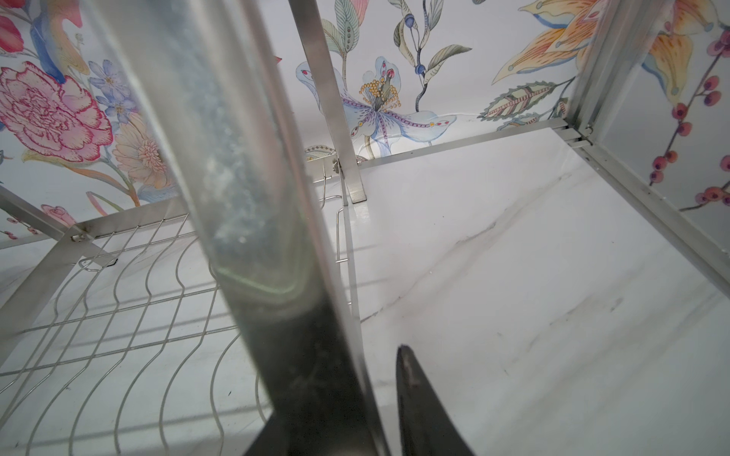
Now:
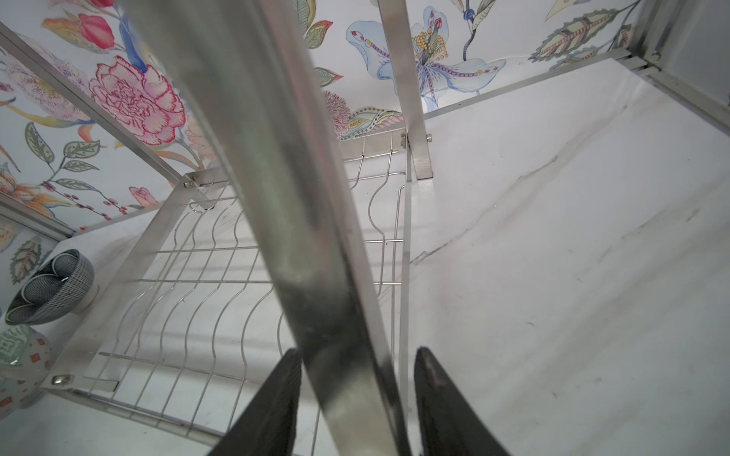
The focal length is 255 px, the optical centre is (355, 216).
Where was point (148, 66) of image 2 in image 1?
[67, 77]
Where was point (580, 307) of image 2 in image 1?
[505, 408]
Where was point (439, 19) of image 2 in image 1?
[391, 70]
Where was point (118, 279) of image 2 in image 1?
out of view
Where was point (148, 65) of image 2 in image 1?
[66, 76]
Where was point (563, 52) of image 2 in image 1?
[508, 115]
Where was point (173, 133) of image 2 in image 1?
[97, 152]
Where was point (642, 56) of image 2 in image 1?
[577, 128]
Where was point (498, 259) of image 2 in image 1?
[427, 337]
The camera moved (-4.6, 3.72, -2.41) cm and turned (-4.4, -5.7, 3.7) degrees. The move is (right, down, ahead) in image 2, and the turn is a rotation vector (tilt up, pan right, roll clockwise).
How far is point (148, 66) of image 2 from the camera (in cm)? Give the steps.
Match in image 1: (67, 77)
Lens distortion: small, but non-square pixels can throw off triangulation
Depth by eye ≈ 38.7 cm
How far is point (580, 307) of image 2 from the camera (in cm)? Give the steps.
Match in image 1: (505, 408)
Lens distortion: small, but non-square pixels can throw off triangulation
Depth by eye ≈ 19.9 cm
